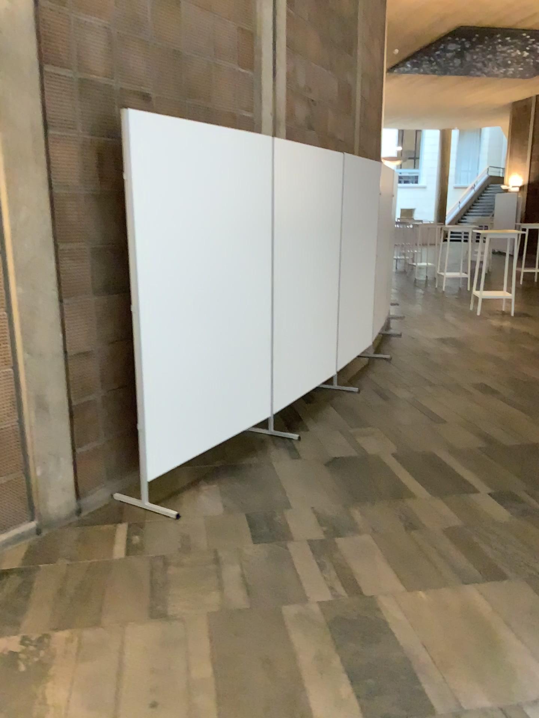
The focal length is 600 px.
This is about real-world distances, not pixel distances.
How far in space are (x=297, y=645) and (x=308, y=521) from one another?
871mm

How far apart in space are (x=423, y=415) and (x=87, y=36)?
324cm

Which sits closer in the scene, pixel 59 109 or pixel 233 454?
pixel 59 109

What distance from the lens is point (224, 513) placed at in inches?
120

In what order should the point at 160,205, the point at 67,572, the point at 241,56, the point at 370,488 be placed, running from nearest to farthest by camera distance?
the point at 67,572 → the point at 160,205 → the point at 370,488 → the point at 241,56

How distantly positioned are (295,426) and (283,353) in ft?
1.71

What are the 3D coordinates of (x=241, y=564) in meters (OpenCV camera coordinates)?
(-0.13, 0.90, 2.60)

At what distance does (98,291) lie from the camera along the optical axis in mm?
2998

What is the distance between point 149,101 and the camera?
3.09 m

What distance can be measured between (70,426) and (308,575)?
4.38ft

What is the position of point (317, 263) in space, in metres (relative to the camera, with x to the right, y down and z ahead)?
(0.35, -0.71, 4.55)

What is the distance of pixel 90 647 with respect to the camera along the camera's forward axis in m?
2.11

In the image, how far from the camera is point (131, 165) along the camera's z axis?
108 inches

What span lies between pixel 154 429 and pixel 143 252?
2.99 ft

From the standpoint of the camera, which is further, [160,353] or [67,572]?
[160,353]

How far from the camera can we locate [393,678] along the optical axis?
6.43 feet

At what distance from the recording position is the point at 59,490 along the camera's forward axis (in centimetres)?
290

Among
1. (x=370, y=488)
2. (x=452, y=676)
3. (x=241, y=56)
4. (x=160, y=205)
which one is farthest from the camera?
(x=241, y=56)

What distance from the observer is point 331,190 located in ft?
15.4

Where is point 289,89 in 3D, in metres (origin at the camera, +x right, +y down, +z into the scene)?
(0.13, -1.95, 4.36)

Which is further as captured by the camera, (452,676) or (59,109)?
(59,109)

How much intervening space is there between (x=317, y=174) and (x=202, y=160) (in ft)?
4.81

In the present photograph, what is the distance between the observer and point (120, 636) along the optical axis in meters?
2.16
